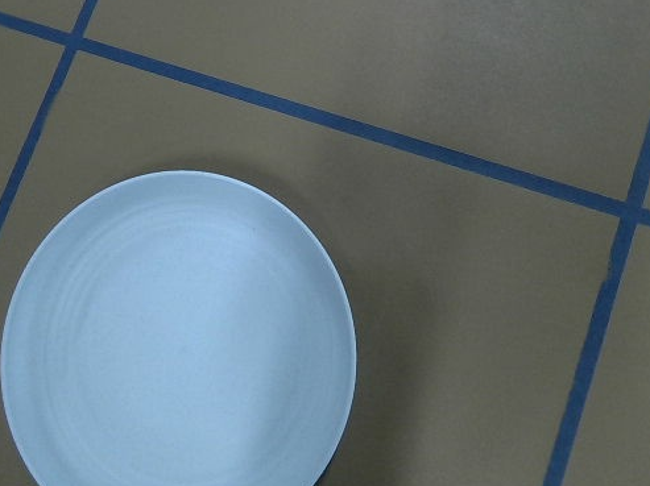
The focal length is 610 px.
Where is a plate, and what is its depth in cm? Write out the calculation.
Location: (177, 347)
Endpoints: (4, 331), (354, 331)
Apparent size = 354 - 4 = 350 px
Physical size ≈ 22.8 cm
Distance from the camera = focal length * physical size / apparent size = 610 * 22.8 / 350 = 39.7 cm
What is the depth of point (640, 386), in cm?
36.1
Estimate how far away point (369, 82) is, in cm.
41.7
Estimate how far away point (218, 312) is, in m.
0.399
